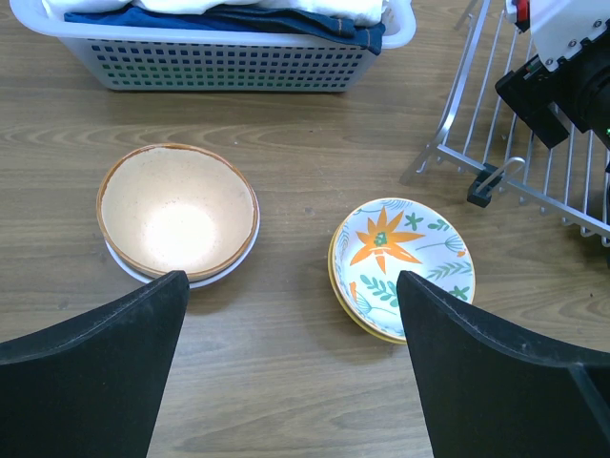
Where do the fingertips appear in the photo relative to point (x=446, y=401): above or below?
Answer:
Above.
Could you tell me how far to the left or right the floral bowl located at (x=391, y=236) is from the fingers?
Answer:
84 mm right.
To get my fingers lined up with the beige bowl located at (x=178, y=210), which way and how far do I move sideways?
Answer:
105 mm left.
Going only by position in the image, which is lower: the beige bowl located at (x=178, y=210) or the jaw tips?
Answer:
The jaw tips.
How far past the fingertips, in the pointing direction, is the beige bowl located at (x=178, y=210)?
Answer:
Roughly 140 mm.
